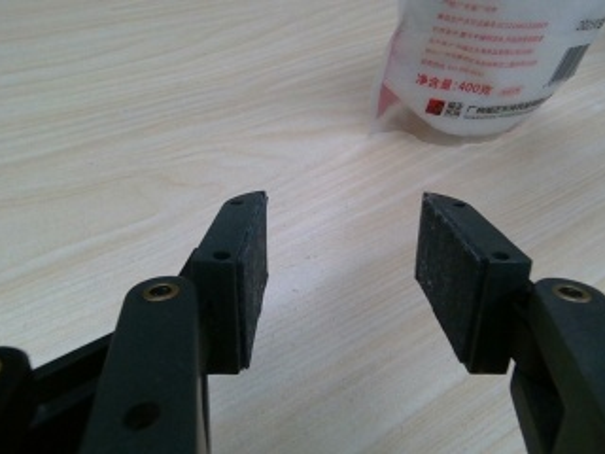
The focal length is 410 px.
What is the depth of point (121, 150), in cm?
20.2
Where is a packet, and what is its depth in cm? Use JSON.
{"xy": [483, 53], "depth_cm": 18.6}
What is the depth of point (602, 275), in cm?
18.5
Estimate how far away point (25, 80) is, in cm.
22.6
